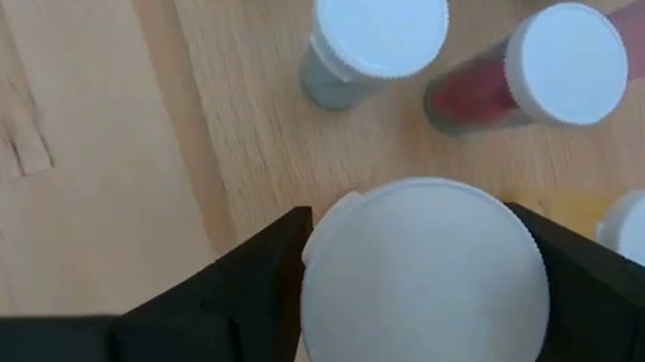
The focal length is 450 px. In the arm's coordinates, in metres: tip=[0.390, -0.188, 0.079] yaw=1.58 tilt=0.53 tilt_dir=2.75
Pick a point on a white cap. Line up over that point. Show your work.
White cap: at (427, 297)
Going straight down, the gripper lands at: (406, 223)
Gap right in the picture: about -0.005 m (as if seen from straight overhead; perspective puts the point's pixel right of the landing spot)
Gap up in the picture: about -0.013 m
Picture right, in the arm's axes = (cos(yaw), sin(yaw)) = (cos(1.58), sin(1.58)) = (-0.009, 1.000)
Picture up, in the arm's axes = (-sin(yaw), cos(yaw)) = (-1.000, -0.009)
Move = gap right * picture right + gap up * picture up = -0.005 * (-0.009, 1.000) + (-0.013) * (-1.000, -0.009) = (0.013, -0.005) m
New position = tip + move = (0.390, -0.188) + (0.013, -0.005) = (0.403, -0.193) m
Length of the move = sqrt(0.013^2 + (-0.005)^2) = 0.014 m
Lined up before moving (within 0.02 m)? 0.014 < 0.02, so yes
